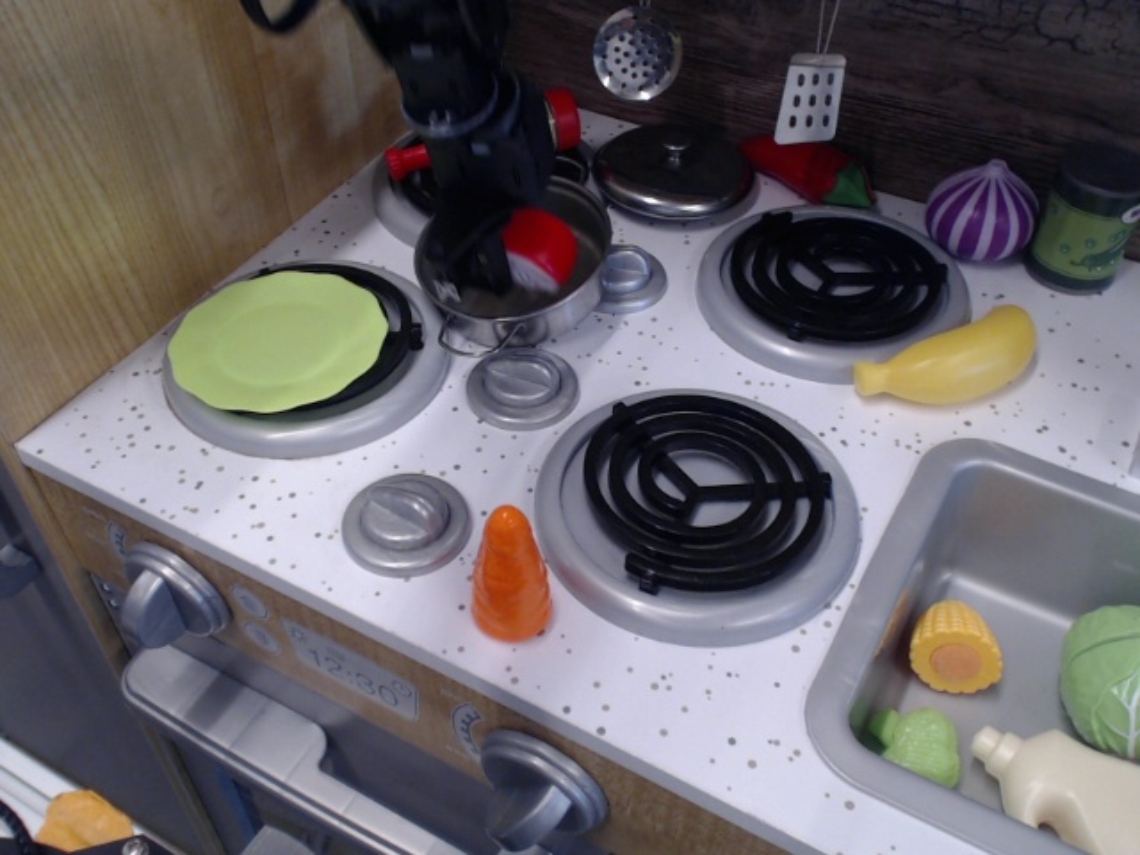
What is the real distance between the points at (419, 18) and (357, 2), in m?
0.025
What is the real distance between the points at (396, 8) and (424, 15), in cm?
1.1
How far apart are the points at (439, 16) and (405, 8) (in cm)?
1.6
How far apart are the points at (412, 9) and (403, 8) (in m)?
0.003
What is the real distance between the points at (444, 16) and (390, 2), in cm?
3.3
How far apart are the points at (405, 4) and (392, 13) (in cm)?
1.4
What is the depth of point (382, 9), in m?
0.367
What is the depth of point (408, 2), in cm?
35.5
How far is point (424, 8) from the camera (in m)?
0.361
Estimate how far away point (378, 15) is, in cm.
37.4
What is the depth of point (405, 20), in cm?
38.0
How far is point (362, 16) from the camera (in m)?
0.378
